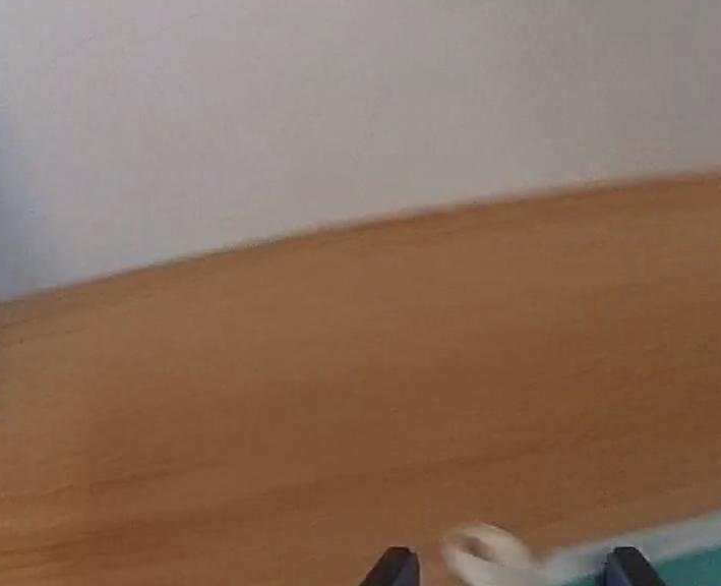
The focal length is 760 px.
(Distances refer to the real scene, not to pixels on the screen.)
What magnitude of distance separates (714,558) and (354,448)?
11.8cm

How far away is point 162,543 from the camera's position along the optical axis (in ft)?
0.757

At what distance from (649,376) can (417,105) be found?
12.3 centimetres

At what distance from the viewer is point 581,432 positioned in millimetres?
235

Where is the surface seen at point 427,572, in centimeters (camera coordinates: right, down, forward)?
(1.8, 8.2, 21.4)

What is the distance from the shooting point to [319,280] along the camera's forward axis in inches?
11.26

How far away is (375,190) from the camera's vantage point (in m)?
0.287

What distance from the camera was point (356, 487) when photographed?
234 mm

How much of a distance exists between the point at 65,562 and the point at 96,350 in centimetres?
8.2

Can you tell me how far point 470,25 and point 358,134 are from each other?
5.6 cm

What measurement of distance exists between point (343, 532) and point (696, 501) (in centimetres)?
11.1

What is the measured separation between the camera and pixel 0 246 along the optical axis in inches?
10.95

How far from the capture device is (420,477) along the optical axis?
0.233 meters

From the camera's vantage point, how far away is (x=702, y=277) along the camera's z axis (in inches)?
10.45

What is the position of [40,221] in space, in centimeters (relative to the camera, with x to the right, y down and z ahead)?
(-12.4, -2.9, 27.3)

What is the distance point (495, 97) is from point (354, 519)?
0.149 m

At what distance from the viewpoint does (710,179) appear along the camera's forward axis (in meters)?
0.294

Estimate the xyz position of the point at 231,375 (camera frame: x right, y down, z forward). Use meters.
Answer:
(-0.046, 0.028, 0.266)

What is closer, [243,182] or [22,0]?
[22,0]
